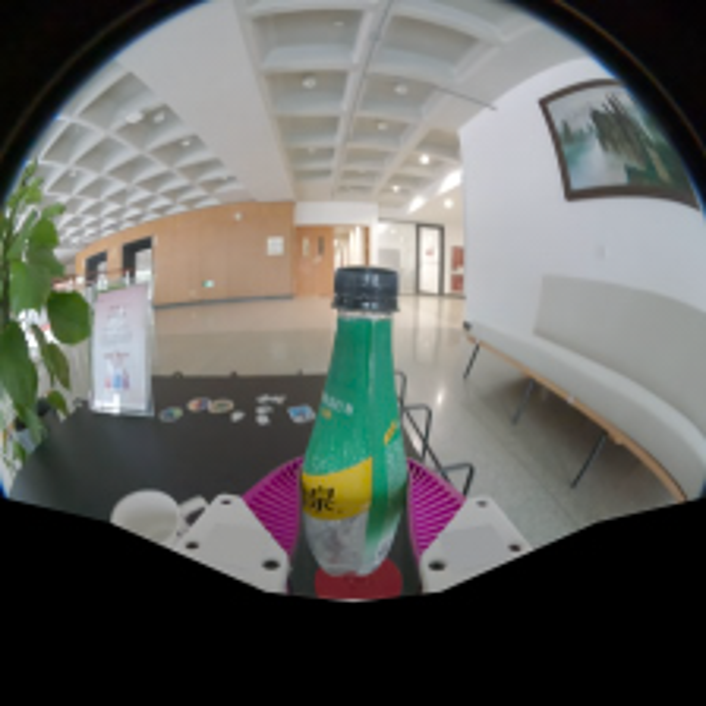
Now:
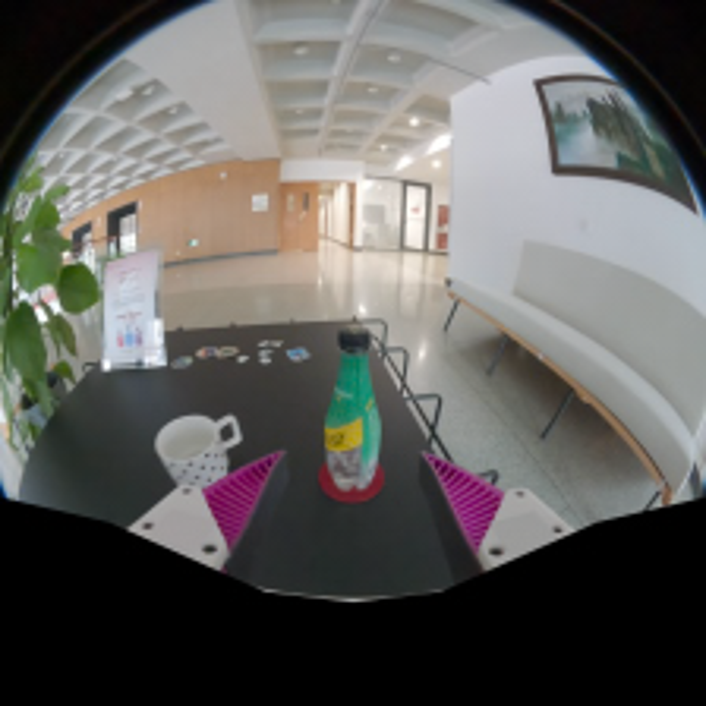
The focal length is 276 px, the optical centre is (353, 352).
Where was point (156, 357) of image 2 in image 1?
[142, 405]
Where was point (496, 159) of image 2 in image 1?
[509, 191]
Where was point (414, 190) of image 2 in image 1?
[427, 232]
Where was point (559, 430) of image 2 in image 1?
[590, 476]
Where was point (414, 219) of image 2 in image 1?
[429, 262]
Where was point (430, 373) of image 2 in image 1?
[451, 425]
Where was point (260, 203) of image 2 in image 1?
[275, 246]
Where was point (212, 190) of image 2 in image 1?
[228, 231]
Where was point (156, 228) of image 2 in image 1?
[171, 266]
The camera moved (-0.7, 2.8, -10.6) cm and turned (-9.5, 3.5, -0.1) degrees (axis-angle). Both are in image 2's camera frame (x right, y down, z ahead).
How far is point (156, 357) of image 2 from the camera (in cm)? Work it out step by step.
In image 1: (142, 405)
Lens distortion: too large to triangulate
Depth by eye ≈ 58.7 cm
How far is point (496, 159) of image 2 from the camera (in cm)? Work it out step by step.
In image 1: (509, 191)
Lens distortion: too large to triangulate
Depth by eye ≈ 205.3 cm
